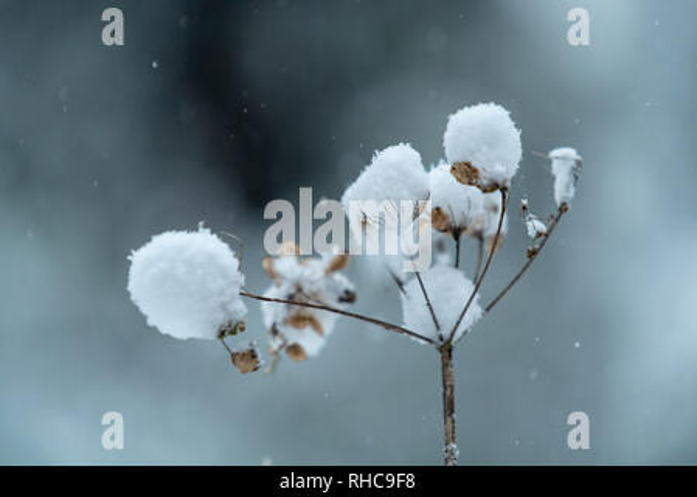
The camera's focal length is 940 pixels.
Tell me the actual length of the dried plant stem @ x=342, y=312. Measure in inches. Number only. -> 1.3
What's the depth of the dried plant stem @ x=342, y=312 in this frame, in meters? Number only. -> 0.153
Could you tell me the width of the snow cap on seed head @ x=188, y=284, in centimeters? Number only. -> 2.1
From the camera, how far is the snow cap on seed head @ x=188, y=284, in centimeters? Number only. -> 14.9
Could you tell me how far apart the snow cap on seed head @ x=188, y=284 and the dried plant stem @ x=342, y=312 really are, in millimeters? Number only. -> 25
